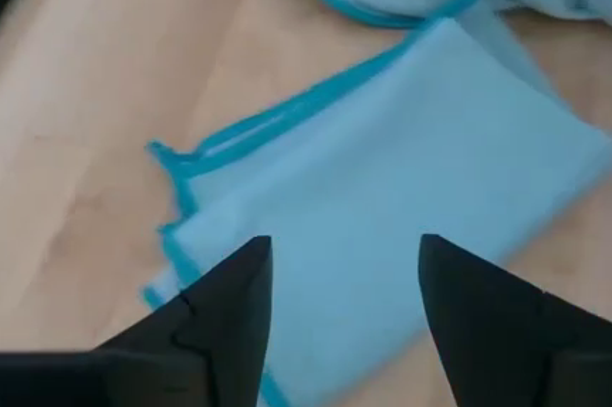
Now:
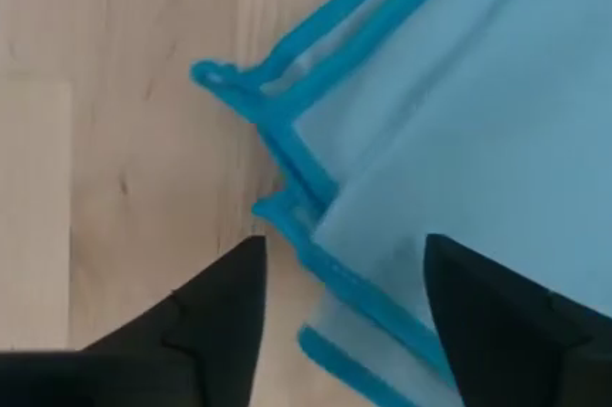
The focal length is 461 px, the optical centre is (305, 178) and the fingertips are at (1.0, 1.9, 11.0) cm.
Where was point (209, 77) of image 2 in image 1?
[157, 151]
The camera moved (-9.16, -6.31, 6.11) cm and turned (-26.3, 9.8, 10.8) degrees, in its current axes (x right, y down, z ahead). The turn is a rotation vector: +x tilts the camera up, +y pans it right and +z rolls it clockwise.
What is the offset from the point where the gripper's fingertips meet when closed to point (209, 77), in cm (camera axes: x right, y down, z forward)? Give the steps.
Match in image 1: (157, 151)
Lens distortion: small
Without the rotation = (157, 151) rotated by (26.3, -9.8, -10.8) degrees = (9, -50)
Disparity in x = 9 - 209 = -200 px
Pixels from centre = 9 - 305 = -296 px
Depth = (focal length × move right - pixels from centre × move ahead) / disparity = (461 × (-9.16) - (-296) × 6.11) / (-200) = (-4222.76 - (-1808.56)) / (-200) = -2414.2 / (-200) = 12.1 cm
Right of the camera = (x - centre x) × depth / focal length = (209 - 305) × 12.1 / 461 = -2.5 cm
Down from the camera = (y - centre y) × depth / focal length = (77 - 178) × 12.1 / 461 = -2.7 cm
From the fingertips = (right, down, depth) - fingertips = (-2.5, -2.7, 12.1) - (1.0, 1.9, 11.0) = (-3.5, -4.6, 1.1) cm
Between the fingers? no
